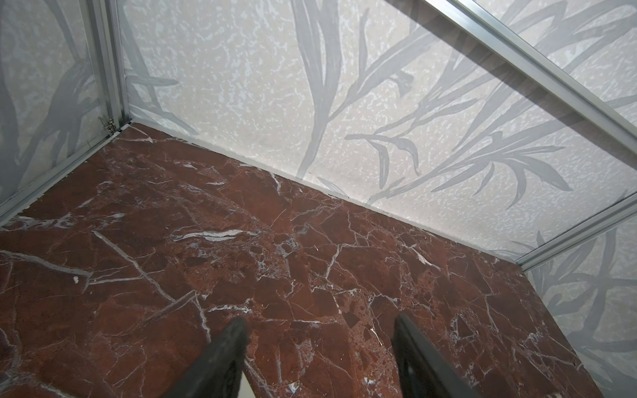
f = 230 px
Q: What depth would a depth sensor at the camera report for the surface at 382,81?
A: Close to 437 millimeters.
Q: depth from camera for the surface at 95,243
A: It's about 295 millimeters away.
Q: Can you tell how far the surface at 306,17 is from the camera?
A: It's roughly 376 millimeters from the lens.
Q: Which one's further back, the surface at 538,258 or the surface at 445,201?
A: The surface at 538,258 is the farther one.
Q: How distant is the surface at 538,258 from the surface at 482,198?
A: Close to 341 millimeters.
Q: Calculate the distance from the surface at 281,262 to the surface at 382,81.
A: Around 365 millimeters.
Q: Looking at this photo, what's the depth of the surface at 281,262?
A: Maybe 388 millimeters.
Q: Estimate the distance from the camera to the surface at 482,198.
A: The camera is 617 millimeters from the surface at 482,198.
